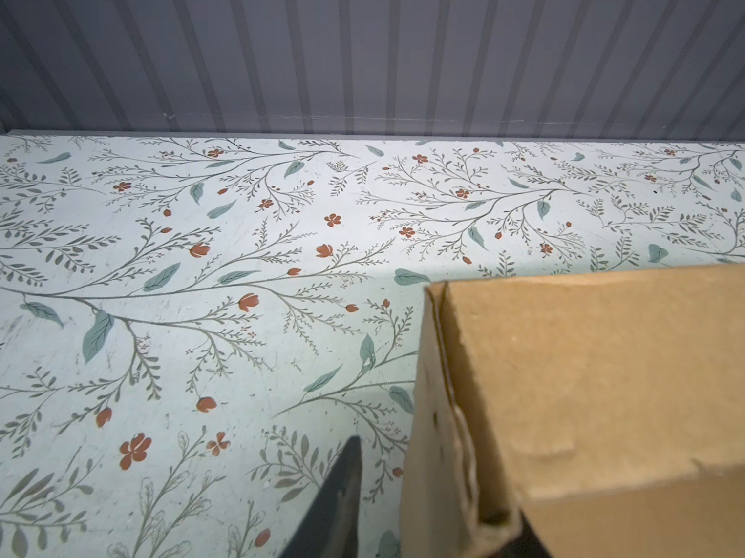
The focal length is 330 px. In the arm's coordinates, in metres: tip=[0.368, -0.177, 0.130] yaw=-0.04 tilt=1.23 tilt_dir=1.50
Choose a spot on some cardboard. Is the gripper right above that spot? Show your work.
Cardboard: pixel (656, 408)
Where the gripper would land: (390, 526)
Gap right in the image ≈ 0.054 m
Gap up in the image ≈ 0.001 m
Image right, in the arm's axes = (cos(yaw), sin(yaw)) = (cos(-0.04), sin(-0.04)) = (0.999, -0.040)
Image up, in the arm's axes = (-sin(yaw), cos(yaw)) = (0.040, 0.999)
Move = gap right · image right + gap up · image up = 0.054 · (0.999, -0.040) + 0.001 · (0.040, 0.999) = (0.054, -0.001) m
Target = tip + move = (0.368, -0.177) + (0.054, -0.001) = (0.422, -0.178) m
Distance to move = √(0.054² + (-0.001)²) = 0.054 m
Lined up (within 0.02 m)? 0.054 ≥ 0.02, so no
